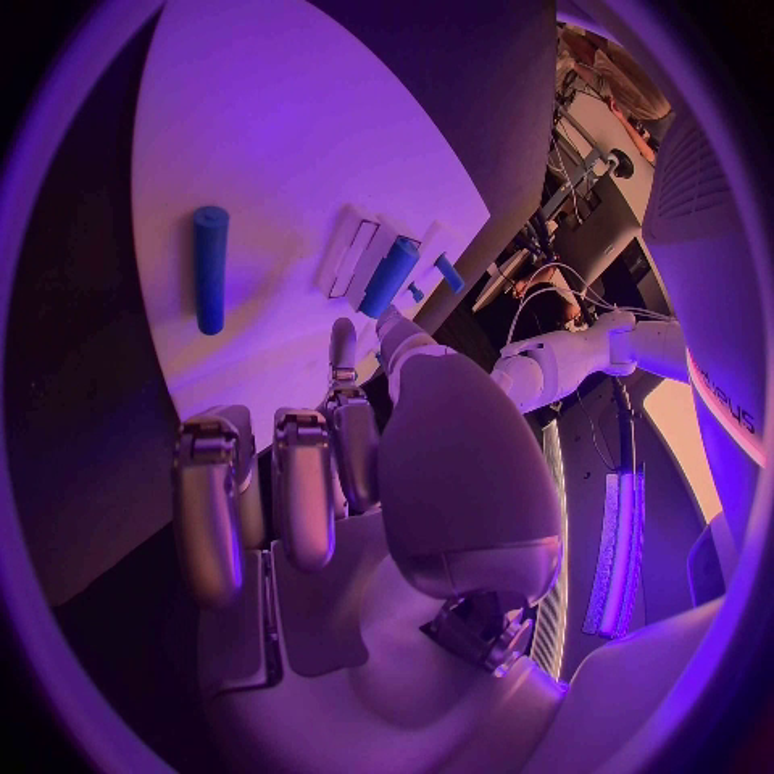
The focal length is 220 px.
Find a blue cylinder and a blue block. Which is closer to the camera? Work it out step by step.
Blue cylinder: at (210, 266), depth ≈ 6.5 cm
Blue block: at (387, 276), depth ≈ 15.6 cm
Depths: 6.5 < 15.6
Closer to the camera: blue cylinder
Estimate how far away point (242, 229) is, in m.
0.08
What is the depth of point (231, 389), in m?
0.15
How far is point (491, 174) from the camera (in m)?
0.19
